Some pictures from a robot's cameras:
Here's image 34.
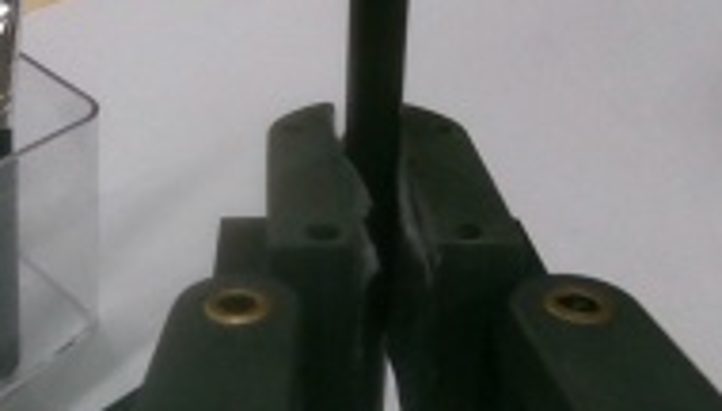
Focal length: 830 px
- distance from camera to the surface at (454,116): 0.397 m
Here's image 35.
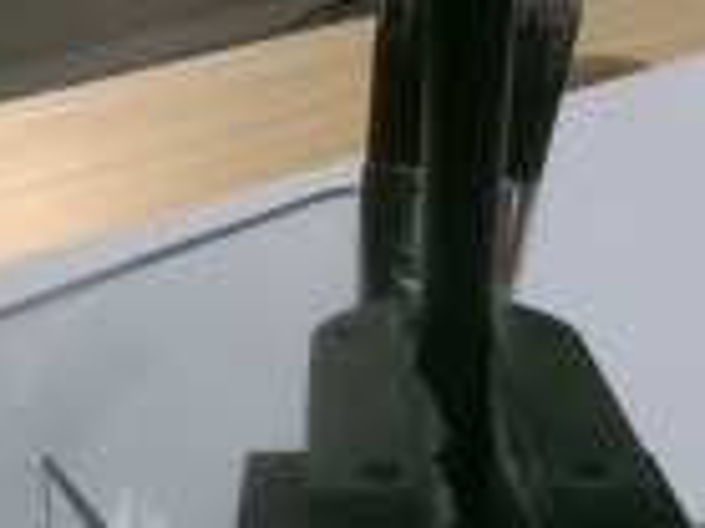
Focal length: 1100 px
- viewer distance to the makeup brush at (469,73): 0.084 m
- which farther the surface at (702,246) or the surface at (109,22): the surface at (109,22)
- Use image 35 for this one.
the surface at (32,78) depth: 1.603 m
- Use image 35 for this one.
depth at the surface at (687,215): 0.313 m
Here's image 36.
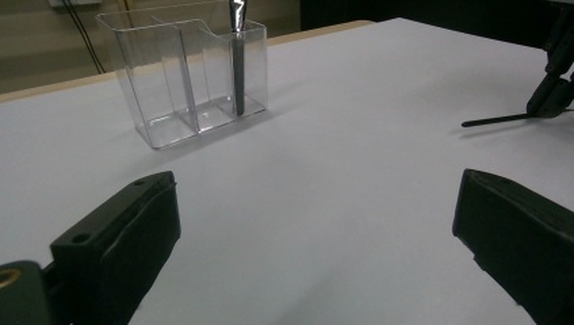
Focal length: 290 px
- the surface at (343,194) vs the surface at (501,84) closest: the surface at (343,194)
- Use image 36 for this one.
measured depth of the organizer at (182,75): 0.239 m
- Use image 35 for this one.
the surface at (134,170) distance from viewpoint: 0.334 m
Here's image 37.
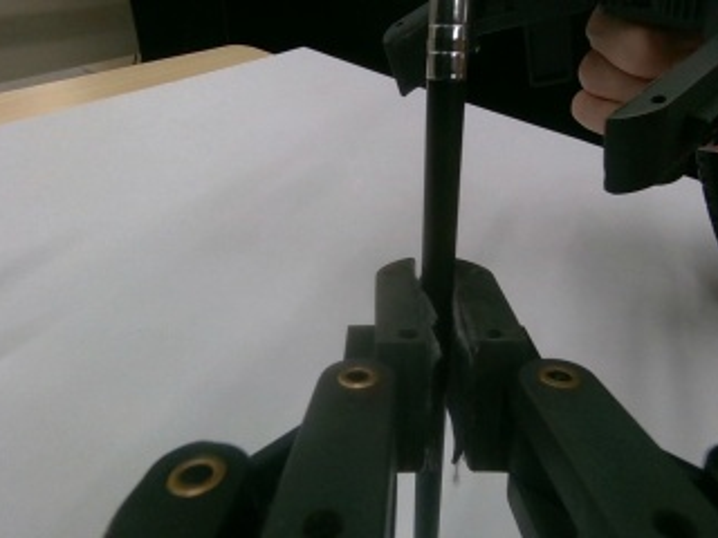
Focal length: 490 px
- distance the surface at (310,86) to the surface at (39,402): 0.399 m
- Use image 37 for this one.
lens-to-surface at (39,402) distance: 0.194 m
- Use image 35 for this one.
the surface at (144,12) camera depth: 1.811 m
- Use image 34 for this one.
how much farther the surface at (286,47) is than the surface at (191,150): 0.074 m
